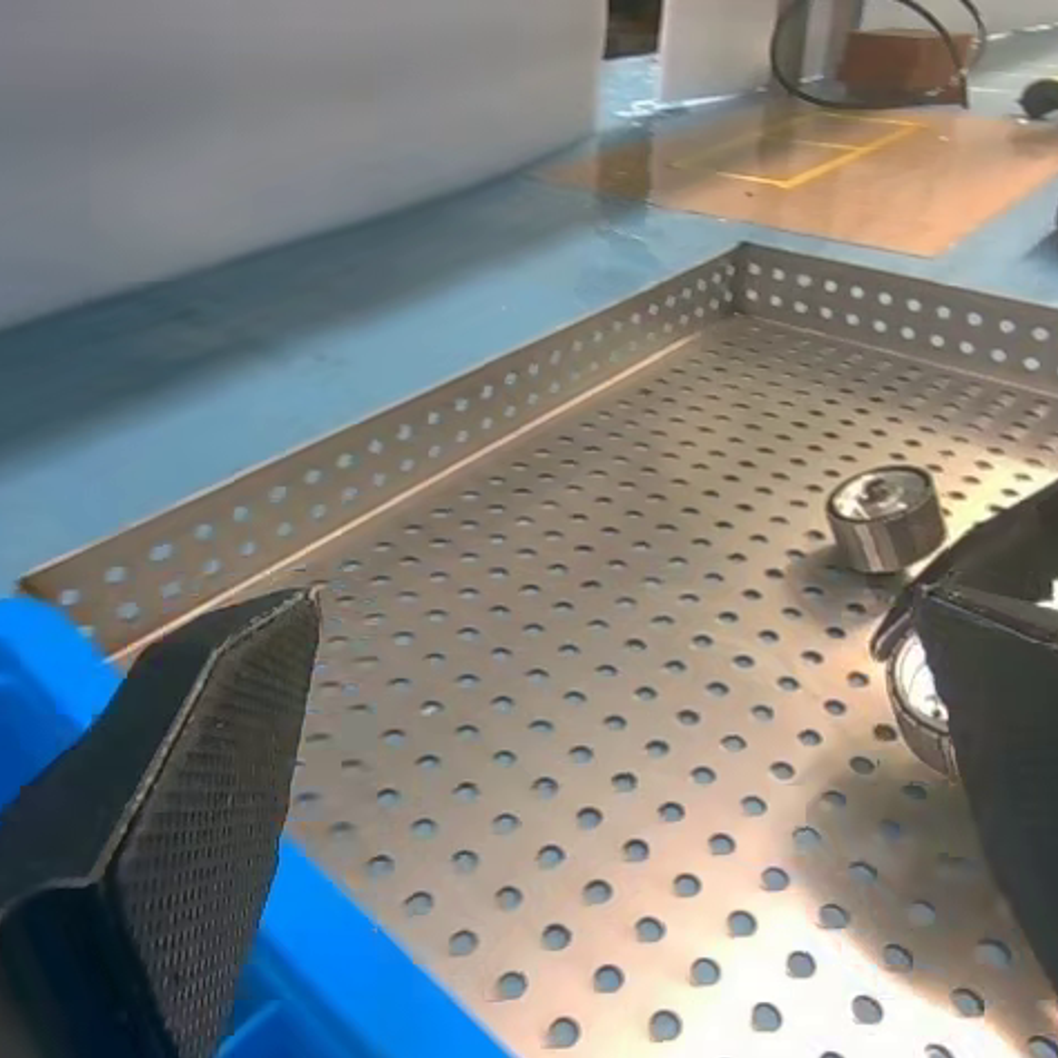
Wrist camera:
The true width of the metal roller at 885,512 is 0.033 m.
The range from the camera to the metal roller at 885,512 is 0.280 m.
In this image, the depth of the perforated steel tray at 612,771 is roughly 0.232 m.
